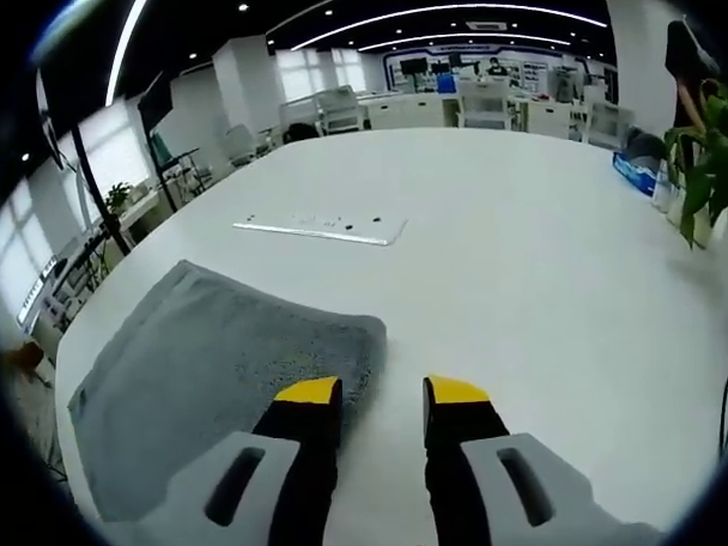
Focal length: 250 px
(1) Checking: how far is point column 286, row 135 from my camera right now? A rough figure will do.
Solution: 227 centimeters
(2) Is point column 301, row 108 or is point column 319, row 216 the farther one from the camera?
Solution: point column 301, row 108
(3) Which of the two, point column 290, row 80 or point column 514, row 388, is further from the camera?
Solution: point column 290, row 80
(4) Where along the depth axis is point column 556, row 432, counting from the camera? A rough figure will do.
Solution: 9 centimeters
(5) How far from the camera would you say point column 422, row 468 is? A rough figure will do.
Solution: 10 centimeters
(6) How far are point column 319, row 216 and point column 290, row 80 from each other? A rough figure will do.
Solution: 551 centimeters
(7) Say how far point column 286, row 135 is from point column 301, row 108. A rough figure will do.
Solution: 43 centimeters
